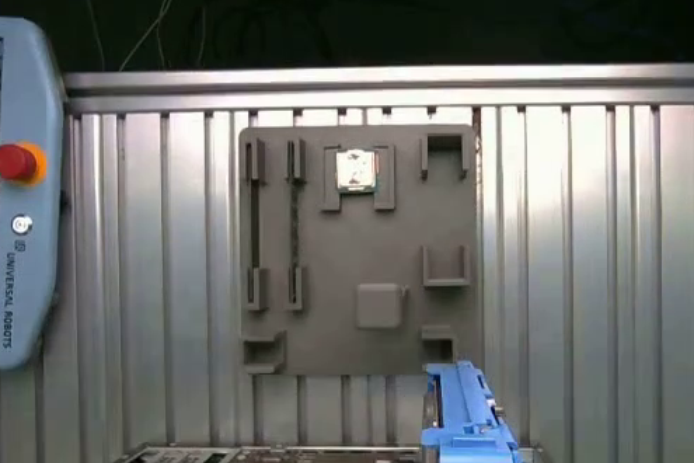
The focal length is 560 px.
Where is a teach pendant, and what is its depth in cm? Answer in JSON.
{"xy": [14, 194], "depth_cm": 45.8}
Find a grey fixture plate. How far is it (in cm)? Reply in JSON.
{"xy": [359, 249], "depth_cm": 48.5}
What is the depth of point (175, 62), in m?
1.324
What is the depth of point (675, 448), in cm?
49.5
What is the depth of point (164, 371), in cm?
49.6
